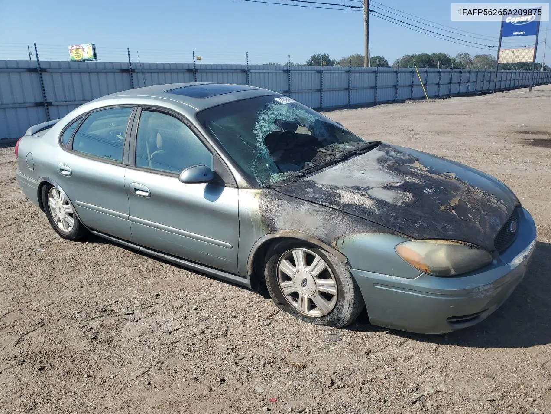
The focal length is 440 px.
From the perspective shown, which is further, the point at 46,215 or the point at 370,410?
the point at 46,215

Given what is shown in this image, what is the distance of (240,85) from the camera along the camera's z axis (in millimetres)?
4325

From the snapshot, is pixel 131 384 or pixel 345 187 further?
pixel 345 187

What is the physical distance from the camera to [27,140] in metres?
5.03

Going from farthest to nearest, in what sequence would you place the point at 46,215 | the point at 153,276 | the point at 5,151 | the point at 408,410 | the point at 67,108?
the point at 67,108 → the point at 5,151 → the point at 46,215 → the point at 153,276 → the point at 408,410

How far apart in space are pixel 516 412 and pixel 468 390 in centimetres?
24

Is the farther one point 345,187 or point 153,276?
point 153,276

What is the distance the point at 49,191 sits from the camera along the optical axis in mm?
4813

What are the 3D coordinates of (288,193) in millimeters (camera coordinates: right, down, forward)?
(88, -94, 3055)

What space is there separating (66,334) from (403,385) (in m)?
2.32

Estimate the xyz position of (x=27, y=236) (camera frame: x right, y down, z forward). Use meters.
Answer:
(-2.86, 0.34, 5.12)

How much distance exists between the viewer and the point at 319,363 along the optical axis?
107 inches

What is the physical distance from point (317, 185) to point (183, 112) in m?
1.30

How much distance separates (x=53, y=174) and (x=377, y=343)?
3590 millimetres

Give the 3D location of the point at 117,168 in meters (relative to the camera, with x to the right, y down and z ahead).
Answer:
(-1.40, -0.34, 3.91)

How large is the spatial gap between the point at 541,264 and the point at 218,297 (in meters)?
2.76

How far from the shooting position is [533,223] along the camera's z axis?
340cm

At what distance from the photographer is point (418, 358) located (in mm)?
2710

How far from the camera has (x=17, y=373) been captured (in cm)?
276

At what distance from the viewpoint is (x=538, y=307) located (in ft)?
10.4

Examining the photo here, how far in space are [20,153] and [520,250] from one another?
507 cm

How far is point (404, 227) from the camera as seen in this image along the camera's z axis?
2676 millimetres

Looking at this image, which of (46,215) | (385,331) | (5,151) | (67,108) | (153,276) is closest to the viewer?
(385,331)
